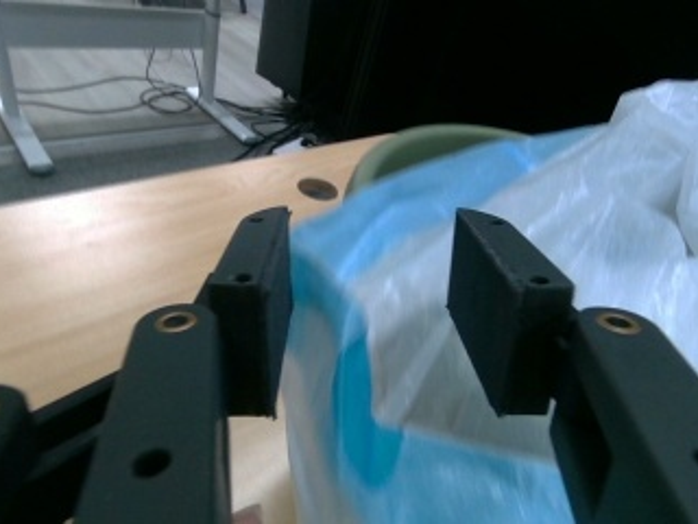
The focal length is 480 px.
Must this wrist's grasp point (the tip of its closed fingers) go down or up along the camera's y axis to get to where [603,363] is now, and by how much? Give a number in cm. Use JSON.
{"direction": "down", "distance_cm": 1.9}

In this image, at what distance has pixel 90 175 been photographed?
1.505m

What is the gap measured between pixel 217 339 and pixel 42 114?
2.046 m

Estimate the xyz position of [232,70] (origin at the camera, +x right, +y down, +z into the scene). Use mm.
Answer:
(-620, -1014, 2498)

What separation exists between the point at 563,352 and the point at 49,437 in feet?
0.261

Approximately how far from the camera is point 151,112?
1.921 m

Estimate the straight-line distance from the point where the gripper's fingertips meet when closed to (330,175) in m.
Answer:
0.498

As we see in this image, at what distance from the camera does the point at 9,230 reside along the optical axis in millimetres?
390

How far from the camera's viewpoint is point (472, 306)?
0.311 ft

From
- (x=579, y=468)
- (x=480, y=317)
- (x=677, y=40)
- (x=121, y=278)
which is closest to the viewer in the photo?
(x=579, y=468)

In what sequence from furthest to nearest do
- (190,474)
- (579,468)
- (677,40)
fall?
(677,40)
(579,468)
(190,474)

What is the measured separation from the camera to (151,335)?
0.232 ft

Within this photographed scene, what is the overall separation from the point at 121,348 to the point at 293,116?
6.562ft

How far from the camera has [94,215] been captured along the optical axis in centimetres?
43.0

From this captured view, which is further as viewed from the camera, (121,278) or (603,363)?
(121,278)

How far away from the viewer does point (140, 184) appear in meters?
0.483

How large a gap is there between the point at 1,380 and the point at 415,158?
28.4 centimetres

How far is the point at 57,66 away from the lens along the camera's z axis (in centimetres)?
202.8

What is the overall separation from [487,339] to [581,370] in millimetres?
20

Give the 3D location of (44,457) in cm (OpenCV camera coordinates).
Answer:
(-4.2, 2.7, 6.4)

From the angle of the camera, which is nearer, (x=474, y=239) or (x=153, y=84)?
(x=474, y=239)

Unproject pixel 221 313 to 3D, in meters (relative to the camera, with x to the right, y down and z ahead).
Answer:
(-0.021, 0.008, 0.078)

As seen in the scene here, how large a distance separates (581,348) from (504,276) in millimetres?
17

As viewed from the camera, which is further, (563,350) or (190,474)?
(563,350)

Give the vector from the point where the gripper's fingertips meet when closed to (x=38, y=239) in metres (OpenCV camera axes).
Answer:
(-0.262, -0.014, 0.281)

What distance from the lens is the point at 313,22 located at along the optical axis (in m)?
1.744

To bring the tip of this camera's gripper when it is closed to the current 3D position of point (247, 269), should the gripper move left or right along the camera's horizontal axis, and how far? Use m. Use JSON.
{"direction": "left", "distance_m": 0.021}
